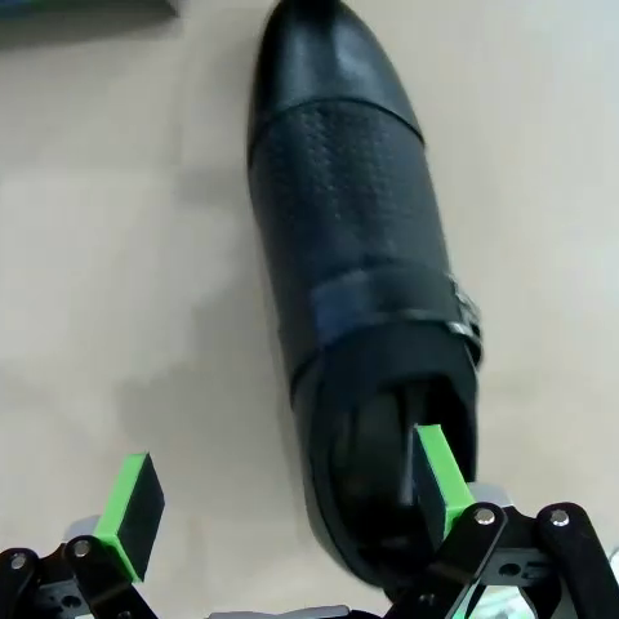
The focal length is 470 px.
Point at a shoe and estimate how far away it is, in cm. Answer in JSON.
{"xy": [357, 246], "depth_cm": 16.0}
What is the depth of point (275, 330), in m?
0.232
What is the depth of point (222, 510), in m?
0.246
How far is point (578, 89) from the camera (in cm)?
23.1
